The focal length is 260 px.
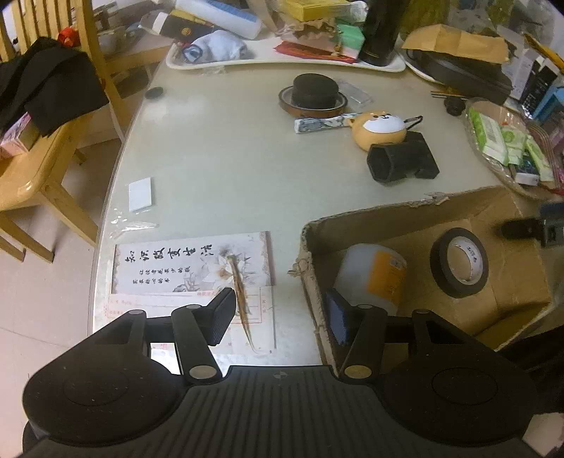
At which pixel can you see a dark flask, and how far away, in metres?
(381, 31), 0.320 metres

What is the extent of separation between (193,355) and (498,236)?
0.30 meters

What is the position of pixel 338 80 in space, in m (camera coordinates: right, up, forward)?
(0.091, 0.240, 0.348)

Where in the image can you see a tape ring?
[313,112]

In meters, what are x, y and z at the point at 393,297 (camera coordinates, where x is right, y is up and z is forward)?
(0.079, -0.043, 0.166)

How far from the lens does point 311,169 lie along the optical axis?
0.28 metres

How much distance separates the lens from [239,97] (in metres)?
0.32

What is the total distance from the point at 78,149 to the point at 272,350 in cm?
115.9

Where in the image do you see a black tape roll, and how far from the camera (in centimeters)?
(460, 262), 23.4 centimeters

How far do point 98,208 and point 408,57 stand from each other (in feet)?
3.26

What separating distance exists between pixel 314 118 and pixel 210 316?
261mm

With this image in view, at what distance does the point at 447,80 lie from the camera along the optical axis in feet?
1.10

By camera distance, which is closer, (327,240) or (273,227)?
(327,240)

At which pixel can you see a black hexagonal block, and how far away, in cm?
(391,163), 23.9 cm

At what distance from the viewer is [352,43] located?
1.099 feet

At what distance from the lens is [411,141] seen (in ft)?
0.94

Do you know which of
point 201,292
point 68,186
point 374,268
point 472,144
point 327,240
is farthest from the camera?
point 68,186

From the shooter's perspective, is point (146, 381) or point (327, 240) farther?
point (327, 240)

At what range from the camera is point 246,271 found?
0.23 m

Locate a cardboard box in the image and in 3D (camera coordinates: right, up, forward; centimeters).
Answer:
(405, 215), at (10.1, 1.6, 19.6)

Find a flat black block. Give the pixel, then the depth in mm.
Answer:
(423, 156), 277 mm

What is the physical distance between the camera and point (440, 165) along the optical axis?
295 millimetres

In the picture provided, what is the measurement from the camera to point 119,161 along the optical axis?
273mm
